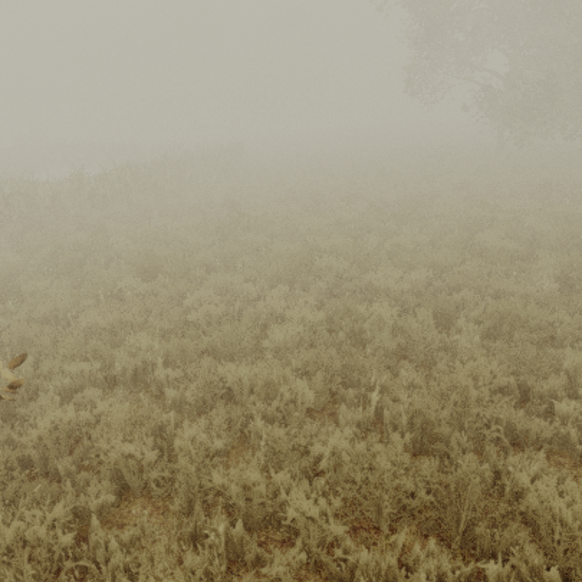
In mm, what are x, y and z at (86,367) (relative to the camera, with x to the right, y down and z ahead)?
(-2608, 950, 5746)

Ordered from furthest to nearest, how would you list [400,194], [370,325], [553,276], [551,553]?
1. [400,194]
2. [553,276]
3. [370,325]
4. [551,553]

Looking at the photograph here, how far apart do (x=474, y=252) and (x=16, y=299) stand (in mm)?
9563

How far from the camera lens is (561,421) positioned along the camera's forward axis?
5158 millimetres

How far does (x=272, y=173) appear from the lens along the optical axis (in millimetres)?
23579

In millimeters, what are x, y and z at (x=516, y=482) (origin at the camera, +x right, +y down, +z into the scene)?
(1896, 1599, 4291)

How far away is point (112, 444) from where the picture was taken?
422cm

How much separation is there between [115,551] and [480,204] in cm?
1279

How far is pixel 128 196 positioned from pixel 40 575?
15.6 metres

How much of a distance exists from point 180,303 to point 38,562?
480 cm

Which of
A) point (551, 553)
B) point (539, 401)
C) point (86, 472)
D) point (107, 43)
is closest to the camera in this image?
point (551, 553)

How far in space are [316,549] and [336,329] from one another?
12.1 feet

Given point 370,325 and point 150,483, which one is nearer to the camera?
point 150,483

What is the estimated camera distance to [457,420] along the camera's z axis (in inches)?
196

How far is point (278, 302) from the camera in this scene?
24.6 ft

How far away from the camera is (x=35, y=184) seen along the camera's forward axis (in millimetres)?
14943

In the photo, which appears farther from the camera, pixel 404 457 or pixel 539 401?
pixel 539 401

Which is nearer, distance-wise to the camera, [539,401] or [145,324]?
[539,401]

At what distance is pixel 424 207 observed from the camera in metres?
13.5

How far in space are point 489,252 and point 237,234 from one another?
18.7ft

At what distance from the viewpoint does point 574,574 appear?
349cm
